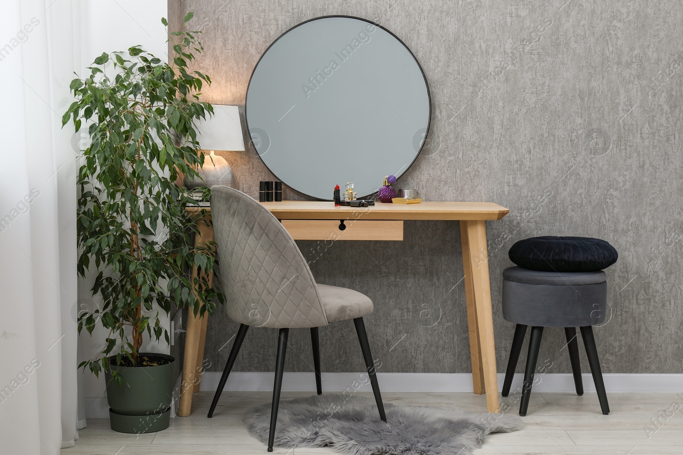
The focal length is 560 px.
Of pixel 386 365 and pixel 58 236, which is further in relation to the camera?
pixel 386 365

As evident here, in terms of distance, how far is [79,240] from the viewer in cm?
191

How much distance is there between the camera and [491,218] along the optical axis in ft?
6.93

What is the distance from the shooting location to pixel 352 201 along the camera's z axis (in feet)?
7.22

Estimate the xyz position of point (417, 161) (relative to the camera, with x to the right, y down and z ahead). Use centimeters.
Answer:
(35, -30, 253)

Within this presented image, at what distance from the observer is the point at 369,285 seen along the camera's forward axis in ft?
8.38

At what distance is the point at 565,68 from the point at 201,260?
1786 mm

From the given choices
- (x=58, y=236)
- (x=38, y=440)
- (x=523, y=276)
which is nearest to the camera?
(x=38, y=440)

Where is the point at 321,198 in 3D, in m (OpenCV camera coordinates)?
(-0.09, -0.13, 2.50)

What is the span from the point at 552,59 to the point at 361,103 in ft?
2.86

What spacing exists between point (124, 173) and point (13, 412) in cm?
81

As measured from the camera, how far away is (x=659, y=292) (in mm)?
2545

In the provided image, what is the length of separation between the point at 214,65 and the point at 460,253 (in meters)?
1.40

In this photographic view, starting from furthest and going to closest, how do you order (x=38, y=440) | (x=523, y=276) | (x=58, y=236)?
1. (x=523, y=276)
2. (x=58, y=236)
3. (x=38, y=440)

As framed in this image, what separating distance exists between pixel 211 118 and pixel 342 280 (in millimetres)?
913

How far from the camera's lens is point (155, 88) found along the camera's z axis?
1898 mm

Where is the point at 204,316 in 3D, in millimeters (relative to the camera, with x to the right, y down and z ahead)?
(-549, 358, 2234)

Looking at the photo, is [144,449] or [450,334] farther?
[450,334]

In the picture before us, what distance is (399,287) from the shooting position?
100 inches

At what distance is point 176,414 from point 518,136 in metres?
1.88

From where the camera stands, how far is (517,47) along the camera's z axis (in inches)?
97.8

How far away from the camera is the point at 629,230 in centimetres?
253

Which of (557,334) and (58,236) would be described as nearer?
(58,236)
